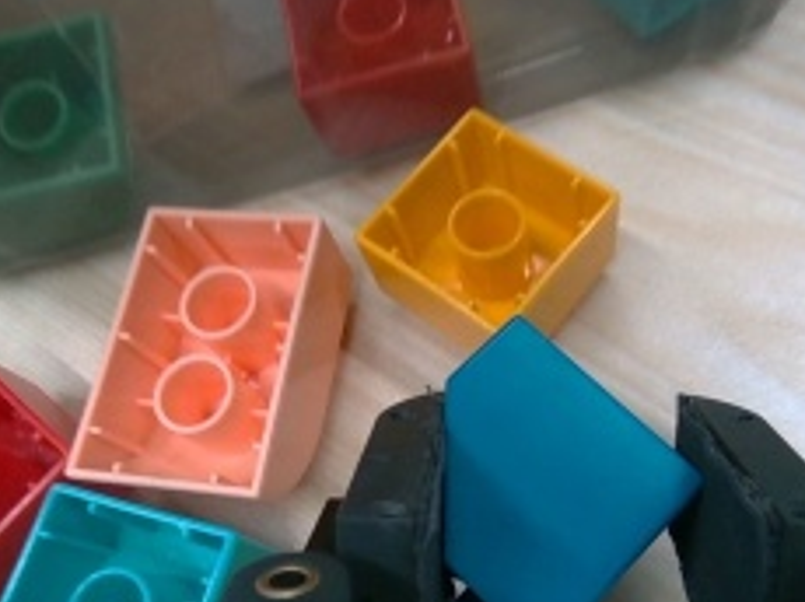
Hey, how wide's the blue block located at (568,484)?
0.028 m.
